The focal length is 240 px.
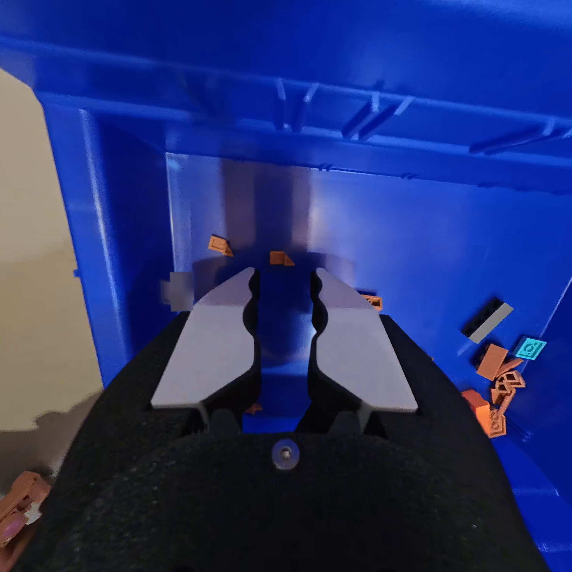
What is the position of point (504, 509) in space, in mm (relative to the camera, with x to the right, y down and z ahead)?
(42, 43, 46)

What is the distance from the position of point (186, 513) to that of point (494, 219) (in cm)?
19.4

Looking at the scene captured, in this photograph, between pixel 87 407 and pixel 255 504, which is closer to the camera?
pixel 255 504

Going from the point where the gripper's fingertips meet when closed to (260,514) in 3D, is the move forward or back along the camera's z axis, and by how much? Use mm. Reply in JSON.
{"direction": "back", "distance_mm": 103}

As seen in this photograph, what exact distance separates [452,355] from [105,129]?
9.33 inches

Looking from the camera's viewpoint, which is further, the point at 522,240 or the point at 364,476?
the point at 522,240

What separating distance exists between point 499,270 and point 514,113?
0.131 m

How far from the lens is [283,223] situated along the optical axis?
0.460 ft

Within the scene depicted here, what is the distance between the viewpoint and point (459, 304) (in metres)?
0.165

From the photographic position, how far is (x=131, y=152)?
100 millimetres

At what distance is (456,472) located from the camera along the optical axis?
2.02 inches

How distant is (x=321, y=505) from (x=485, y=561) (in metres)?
0.026

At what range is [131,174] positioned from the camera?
101mm

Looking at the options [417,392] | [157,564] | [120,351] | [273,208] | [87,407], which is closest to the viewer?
[157,564]

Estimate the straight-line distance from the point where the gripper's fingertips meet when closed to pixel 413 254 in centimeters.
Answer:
8.1

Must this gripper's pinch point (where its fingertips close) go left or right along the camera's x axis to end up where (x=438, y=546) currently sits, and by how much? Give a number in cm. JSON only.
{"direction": "right", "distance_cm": 2.5}

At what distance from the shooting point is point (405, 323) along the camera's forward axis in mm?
169

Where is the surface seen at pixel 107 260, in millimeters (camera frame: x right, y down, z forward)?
(-71, -10, 95)

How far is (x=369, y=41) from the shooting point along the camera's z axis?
0.138ft

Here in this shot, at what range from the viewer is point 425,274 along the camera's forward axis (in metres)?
0.156

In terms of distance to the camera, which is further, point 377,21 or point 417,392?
point 417,392

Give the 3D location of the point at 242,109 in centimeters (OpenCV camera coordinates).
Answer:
(-1.3, -5.2, 7.1)

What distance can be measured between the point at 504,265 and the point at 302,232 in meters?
0.135

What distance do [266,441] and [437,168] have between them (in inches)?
5.05

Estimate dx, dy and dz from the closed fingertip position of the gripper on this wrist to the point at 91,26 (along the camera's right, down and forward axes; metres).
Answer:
(-0.036, -0.040, -0.100)

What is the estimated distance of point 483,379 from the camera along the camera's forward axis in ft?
0.622

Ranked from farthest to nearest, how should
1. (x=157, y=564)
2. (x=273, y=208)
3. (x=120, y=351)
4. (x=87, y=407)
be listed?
(x=87, y=407)
(x=273, y=208)
(x=120, y=351)
(x=157, y=564)
